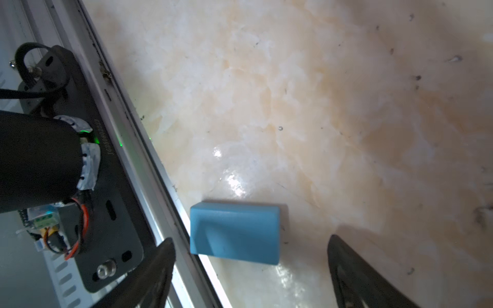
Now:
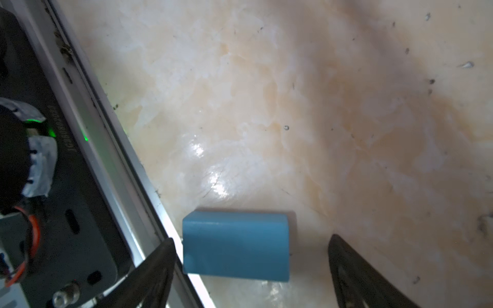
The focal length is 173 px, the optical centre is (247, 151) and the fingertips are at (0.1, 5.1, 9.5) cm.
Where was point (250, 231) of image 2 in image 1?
[246, 219]
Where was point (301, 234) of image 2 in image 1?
[295, 224]
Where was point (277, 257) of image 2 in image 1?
[269, 244]
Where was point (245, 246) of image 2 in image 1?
[242, 232]
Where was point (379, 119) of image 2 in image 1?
[367, 116]
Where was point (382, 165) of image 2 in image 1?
[371, 160]
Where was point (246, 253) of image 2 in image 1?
[242, 239]
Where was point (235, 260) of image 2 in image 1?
[234, 244]
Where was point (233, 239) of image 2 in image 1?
[232, 226]
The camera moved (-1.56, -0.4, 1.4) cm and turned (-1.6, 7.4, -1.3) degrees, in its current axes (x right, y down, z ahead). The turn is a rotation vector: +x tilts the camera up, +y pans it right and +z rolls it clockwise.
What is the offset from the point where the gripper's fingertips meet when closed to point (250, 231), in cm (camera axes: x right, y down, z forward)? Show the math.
In image 1: (246, 219)
Lens distortion: small
Corrected for the turn = (246, 219) rotated by (1.6, -7.4, 1.3) degrees = (222, 214)
Shift in x = 222 - 250 = -28 px
Pixels from centre = 222 - 247 = -25 px
Depth = (focal length * move right - pixels from centre * move ahead) / shift = (173 * (-1.56) - (-25) * 1.4) / (-28) = (-269.88 - (-35)) / (-28) = -234.88 / (-28) = 8.4 cm
Right of the camera ≈ 0.1 cm
Down from the camera ≈ 3.6 cm
Offset = (right, down, depth) - fingertips = (0.1, 3.6, 8.4) - (0.1, 5.1, 9.5) = (0.0, -1.5, -1.1) cm
Between the fingers? maybe
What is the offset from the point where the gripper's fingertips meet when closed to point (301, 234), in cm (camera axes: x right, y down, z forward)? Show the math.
In image 1: (295, 224)
Lens distortion: small
Corrected for the turn = (295, 224) rotated by (1.6, -7.4, 1.3) degrees = (270, 217)
Shift in x = 270 - 301 = -31 px
Pixels from centre = 270 - 247 = 23 px
Depth = (focal length * move right - pixels from centre * move ahead) / shift = (173 * (-1.56) - 23 * 1.4) / (-31) = (-269.88 - 32.2) / (-31) = -302.08 / (-31) = 9.7 cm
Right of the camera ≈ 3.0 cm
Down from the camera ≈ 4.4 cm
Offset = (right, down, depth) - fingertips = (3.0, 4.4, 9.7) - (0.1, 5.1, 9.5) = (2.9, -0.7, 0.2) cm
Between the fingers? maybe
